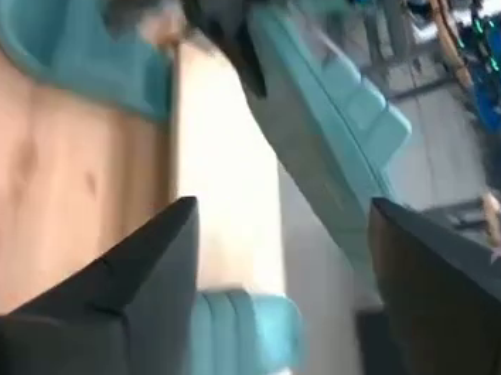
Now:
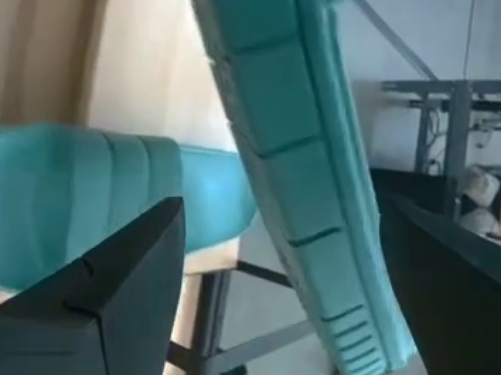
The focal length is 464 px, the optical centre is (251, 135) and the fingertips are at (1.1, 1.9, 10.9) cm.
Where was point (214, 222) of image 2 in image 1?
[270, 352]
